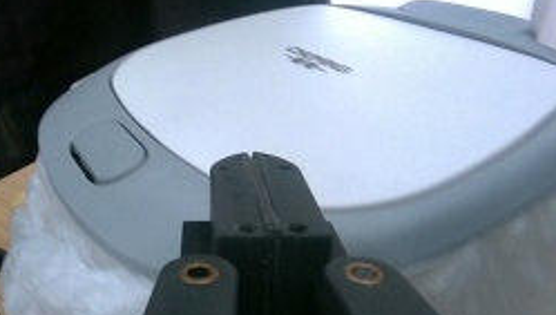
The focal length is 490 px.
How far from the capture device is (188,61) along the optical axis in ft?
0.742

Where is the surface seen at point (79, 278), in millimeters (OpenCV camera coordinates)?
(-58, 35, 134)

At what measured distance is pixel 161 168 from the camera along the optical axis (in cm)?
15.4

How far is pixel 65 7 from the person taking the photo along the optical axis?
4.292 feet

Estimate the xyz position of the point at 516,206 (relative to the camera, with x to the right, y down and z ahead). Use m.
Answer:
(0.066, 0.014, 0.146)

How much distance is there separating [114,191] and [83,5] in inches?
54.61

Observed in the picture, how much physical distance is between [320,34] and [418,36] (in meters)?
0.044

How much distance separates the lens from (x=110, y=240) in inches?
5.14

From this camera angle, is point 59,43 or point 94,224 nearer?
point 94,224

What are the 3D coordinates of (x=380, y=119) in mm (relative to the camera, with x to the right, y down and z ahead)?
(34, -13, 171)

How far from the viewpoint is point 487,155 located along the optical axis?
15.4cm

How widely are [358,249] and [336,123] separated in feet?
0.187

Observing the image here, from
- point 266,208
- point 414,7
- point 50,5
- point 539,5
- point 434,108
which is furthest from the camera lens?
point 539,5

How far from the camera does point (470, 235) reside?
138 mm

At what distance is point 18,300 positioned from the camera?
5.79 inches

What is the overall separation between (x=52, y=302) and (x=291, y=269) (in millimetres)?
92

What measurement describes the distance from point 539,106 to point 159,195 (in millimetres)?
132

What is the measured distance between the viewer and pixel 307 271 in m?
0.082

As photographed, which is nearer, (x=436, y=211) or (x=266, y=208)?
(x=266, y=208)

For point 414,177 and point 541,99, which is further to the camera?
point 541,99

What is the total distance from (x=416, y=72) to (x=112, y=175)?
124 millimetres

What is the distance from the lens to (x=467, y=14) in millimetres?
260

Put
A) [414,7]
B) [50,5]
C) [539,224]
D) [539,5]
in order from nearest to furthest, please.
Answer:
[539,224] < [414,7] < [50,5] < [539,5]
